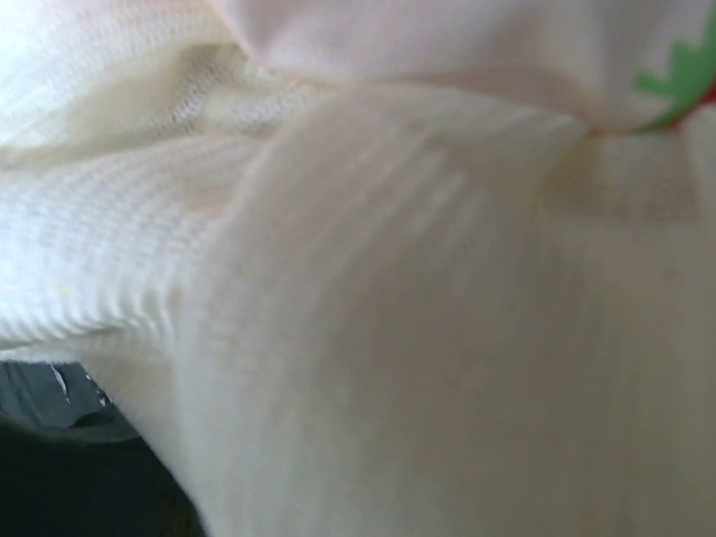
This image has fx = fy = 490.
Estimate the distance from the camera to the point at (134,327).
0.101 meters
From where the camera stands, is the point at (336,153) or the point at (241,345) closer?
the point at (241,345)
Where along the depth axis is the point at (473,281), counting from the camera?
0.100 meters
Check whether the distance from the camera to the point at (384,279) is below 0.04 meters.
no
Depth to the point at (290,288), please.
0.090 meters
